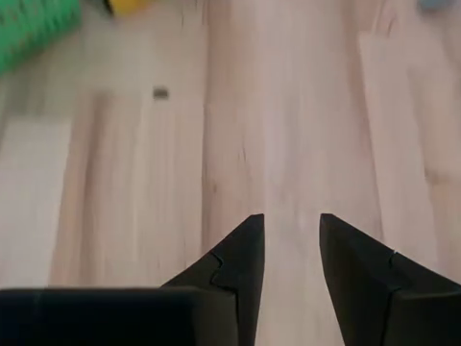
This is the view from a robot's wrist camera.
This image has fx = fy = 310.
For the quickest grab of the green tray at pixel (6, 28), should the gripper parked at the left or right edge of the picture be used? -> left
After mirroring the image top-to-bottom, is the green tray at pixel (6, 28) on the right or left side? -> left
